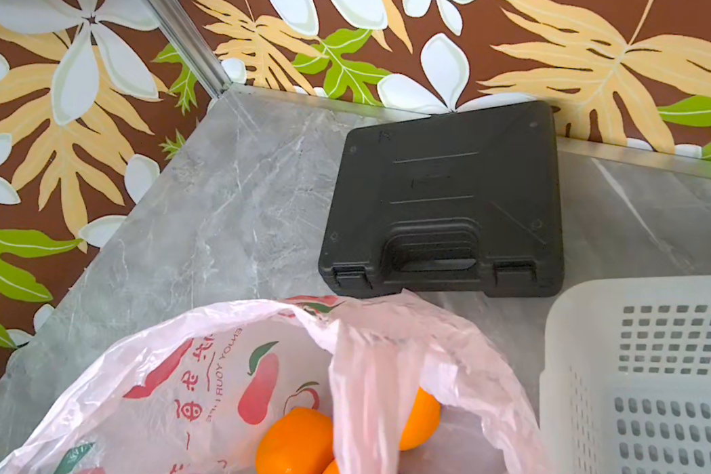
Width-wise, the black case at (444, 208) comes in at 226 millimetres.
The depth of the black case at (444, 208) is 438 millimetres.
